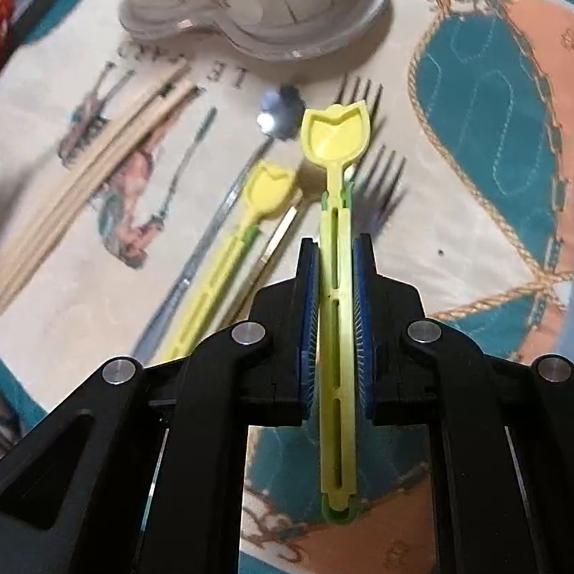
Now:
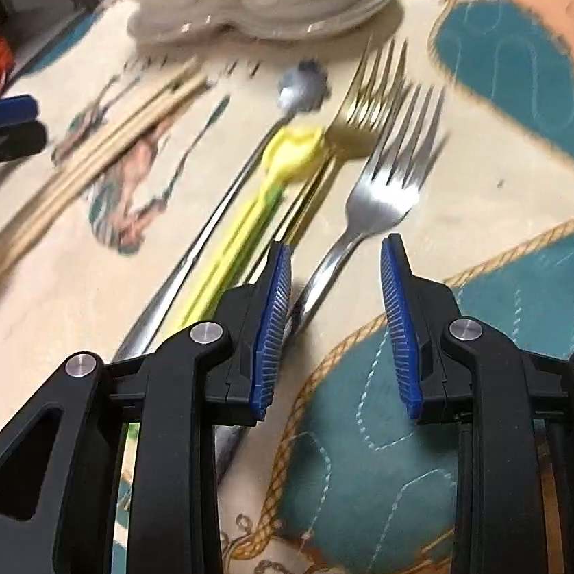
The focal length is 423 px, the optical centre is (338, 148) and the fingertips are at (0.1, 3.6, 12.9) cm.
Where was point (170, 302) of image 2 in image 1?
[167, 322]
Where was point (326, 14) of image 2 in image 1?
[308, 37]
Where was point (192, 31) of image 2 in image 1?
[180, 32]
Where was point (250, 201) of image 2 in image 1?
[231, 237]
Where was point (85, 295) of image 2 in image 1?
[102, 301]
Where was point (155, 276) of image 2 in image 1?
[158, 292]
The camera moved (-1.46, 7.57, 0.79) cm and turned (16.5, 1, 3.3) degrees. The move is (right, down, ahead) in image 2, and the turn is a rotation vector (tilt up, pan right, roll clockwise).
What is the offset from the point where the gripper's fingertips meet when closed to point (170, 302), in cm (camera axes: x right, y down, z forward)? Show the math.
Same point in image 1: (167, 322)
Lens distortion: too large to triangulate
Depth: about 14.0 cm
Right of the camera: about -6.2 cm
Down from the camera: about 5.7 cm
Offset = (right, down, depth) - fingertips = (-6.2, 5.7, 14.0) - (0.1, 3.6, 12.9) = (-6.3, 2.1, 1.1) cm
Is that point where the fingertips would close? no
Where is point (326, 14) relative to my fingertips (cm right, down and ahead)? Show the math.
Same point in image 1: (308, 37)
Lens distortion: small
Without the rotation = (308, 37) rotated by (-16.5, -1, -3.3) degrees = (299, 163)
Disparity in y = 163 - 14 = 149 px
Pixels from centre = 163 - 148 = 15 px
Depth = (focal length * move down - pixels from centre * move ahead) / disparity = (423 * 7.57 - 15 * 0.79) / 149 = (3202.11 - 11.85) / 149 = 3190.26 / 149 = 21.4 cm
Right of the camera: about -0.6 cm
Down from the camera: about -7.0 cm
Offset = (right, down, depth) - fingertips = (-0.6, -7.0, 21.4) - (0.1, 3.6, 12.9) = (-0.7, -10.6, 8.5) cm
Is that point where the fingertips would close? no
